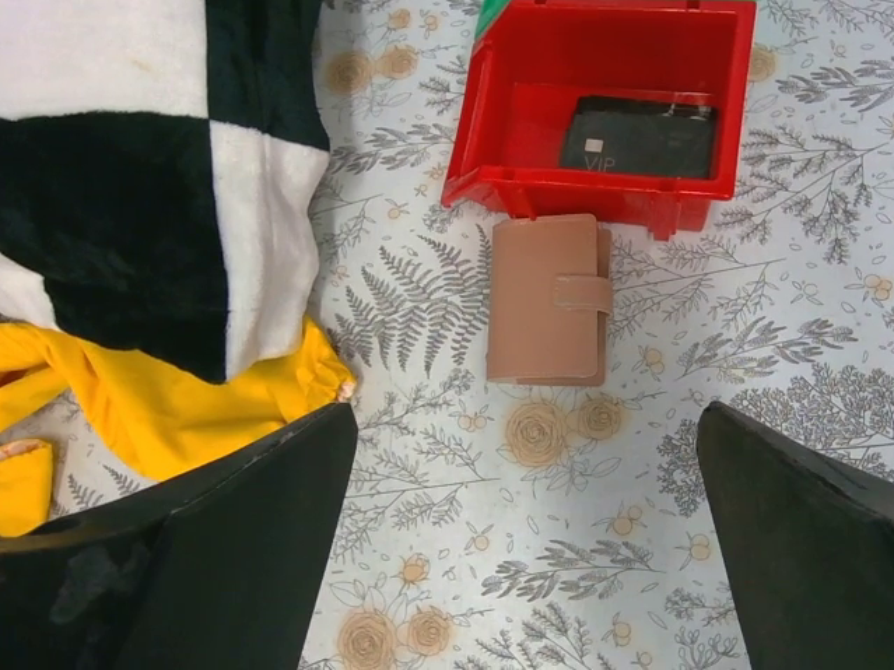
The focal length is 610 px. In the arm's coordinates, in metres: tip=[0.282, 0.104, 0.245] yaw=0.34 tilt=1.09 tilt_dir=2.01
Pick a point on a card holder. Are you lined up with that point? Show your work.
Card holder: at (547, 298)
Spot straight below the gripper: (596, 448)
Offset right in the picture ≈ -0.026 m
Offset up in the picture ≈ 0.091 m
Picture right, in the arm's axes = (cos(yaw), sin(yaw)) = (cos(0.34), sin(0.34)) = (0.943, 0.333)
Picture up, in the arm's axes = (-sin(yaw), cos(yaw)) = (-0.333, 0.943)
Move = offset right × picture right + offset up × picture up = -0.026 × (0.943, 0.333) + 0.091 × (-0.333, 0.943) = (-0.055, 0.077) m
Target = tip + move = (0.282, 0.104) + (-0.055, 0.077) = (0.227, 0.181) m
Length of the move = √((-0.055)² + 0.077²) = 0.095 m
Lined up (within 0.02 m)? 0.095 ≥ 0.02, so no
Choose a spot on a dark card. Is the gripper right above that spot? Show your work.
Dark card: at (641, 136)
Spot straight below the gripper: (596, 448)
Offset right in the picture ≈ 0.036 m
Offset up in the picture ≈ 0.197 m
Picture right, in the arm's axes = (cos(yaw), sin(yaw)) = (cos(0.34), sin(0.34)) = (0.943, 0.333)
Picture up, in the arm's axes = (-sin(yaw), cos(yaw)) = (-0.333, 0.943)
Move = offset right × picture right + offset up × picture up = 0.036 × (0.943, 0.333) + 0.197 × (-0.333, 0.943) = (-0.032, 0.198) m
Target = tip + move = (0.282, 0.104) + (-0.032, 0.198) = (0.250, 0.302) m
Length of the move = √((-0.032)² + 0.198²) = 0.201 m
Lined up (within 0.02 m)? 0.201 ≥ 0.02, so no
